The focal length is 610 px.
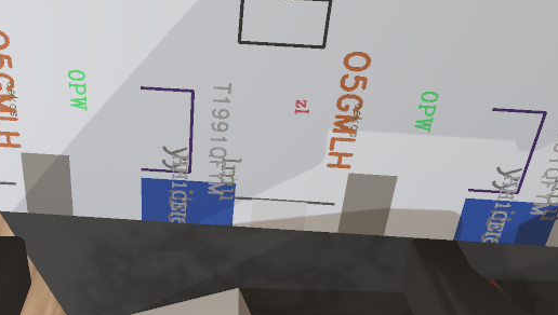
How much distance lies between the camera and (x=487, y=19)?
0.105 meters

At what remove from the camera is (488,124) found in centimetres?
11.5

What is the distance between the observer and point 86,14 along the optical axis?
0.099 metres

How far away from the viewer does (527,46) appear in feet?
0.354

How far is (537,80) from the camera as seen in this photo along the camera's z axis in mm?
111

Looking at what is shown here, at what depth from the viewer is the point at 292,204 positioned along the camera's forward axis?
0.402 ft

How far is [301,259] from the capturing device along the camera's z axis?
0.174 m

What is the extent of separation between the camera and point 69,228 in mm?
165
